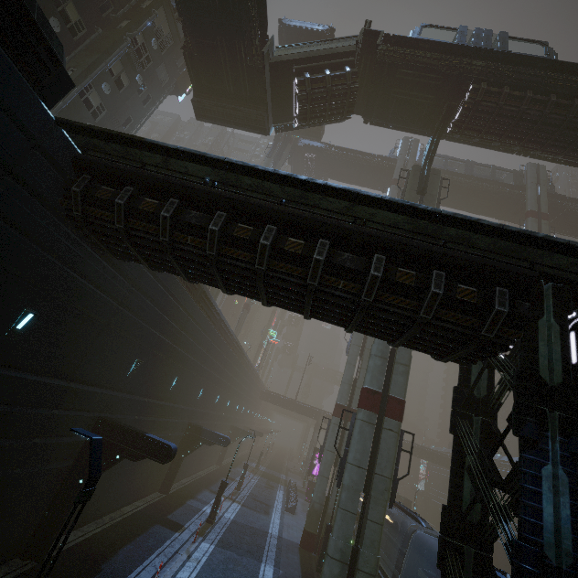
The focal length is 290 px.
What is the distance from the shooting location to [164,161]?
7801 mm

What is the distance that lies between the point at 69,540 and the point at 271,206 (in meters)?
16.4

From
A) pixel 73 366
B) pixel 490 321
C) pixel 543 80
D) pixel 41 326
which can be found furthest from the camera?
pixel 543 80

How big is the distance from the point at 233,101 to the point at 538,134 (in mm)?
20329

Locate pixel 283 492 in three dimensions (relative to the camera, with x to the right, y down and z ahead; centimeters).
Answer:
(-66, 2544, 3655)

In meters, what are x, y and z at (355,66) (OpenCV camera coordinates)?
(4.57, -15.41, 20.29)

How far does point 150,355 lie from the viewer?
1536 cm

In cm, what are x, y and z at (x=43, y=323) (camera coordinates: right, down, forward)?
(-753, 105, 894)

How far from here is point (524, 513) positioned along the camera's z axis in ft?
16.9

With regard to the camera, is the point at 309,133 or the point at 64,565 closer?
the point at 64,565

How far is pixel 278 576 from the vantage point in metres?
15.9

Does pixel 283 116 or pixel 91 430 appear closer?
pixel 91 430

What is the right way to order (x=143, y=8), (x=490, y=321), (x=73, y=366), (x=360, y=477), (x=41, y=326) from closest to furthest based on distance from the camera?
(x=490, y=321), (x=41, y=326), (x=73, y=366), (x=360, y=477), (x=143, y=8)

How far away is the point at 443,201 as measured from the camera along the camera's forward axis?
41123 millimetres

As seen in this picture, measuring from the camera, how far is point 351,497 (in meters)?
13.3

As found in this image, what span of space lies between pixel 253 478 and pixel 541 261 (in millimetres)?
41520

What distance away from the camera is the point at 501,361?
6933 mm

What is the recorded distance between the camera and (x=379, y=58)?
61.9ft

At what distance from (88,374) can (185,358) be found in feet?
26.0

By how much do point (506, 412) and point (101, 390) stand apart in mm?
80717

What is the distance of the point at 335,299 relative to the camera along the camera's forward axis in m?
7.23

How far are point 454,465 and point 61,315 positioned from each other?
12436 millimetres

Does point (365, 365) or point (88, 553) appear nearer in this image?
point (88, 553)
